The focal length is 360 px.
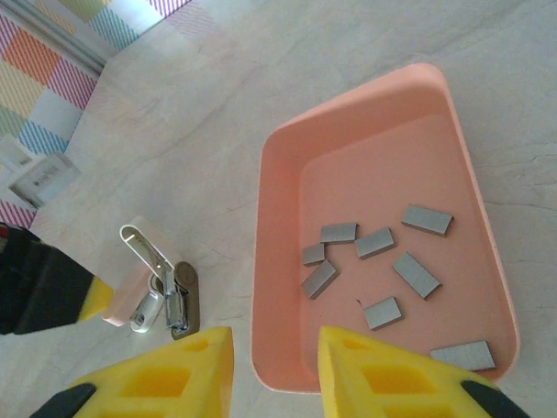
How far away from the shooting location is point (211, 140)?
0.403 meters

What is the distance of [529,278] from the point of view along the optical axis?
17.8 centimetres

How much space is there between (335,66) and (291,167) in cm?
11.4

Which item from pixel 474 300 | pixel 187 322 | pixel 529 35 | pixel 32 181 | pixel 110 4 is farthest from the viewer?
pixel 110 4

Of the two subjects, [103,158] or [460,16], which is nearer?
[460,16]

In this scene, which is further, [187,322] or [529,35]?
[187,322]

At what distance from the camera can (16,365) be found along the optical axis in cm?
46.1

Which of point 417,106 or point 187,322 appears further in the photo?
point 187,322

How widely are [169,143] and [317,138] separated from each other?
0.837ft

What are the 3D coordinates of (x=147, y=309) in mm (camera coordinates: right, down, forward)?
(-125, 96, 340)

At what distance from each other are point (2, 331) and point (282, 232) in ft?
0.638

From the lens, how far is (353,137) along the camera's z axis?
27.1 cm

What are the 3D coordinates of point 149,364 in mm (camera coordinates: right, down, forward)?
(-25, 31, 70)

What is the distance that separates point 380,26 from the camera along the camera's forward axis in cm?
31.7

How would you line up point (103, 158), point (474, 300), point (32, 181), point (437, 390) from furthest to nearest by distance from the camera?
point (103, 158) → point (32, 181) → point (474, 300) → point (437, 390)

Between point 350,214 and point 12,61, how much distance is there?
0.816 metres

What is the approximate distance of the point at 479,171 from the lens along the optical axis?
0.214 m

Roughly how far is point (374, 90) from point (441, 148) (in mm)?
57

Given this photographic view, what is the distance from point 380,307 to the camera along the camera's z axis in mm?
208

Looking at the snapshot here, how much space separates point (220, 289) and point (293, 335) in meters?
0.091

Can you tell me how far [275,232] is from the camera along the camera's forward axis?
0.250 metres

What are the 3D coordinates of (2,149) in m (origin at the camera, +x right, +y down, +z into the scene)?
(-0.201, -0.043, 0.254)

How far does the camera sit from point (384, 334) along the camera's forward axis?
20.5 cm
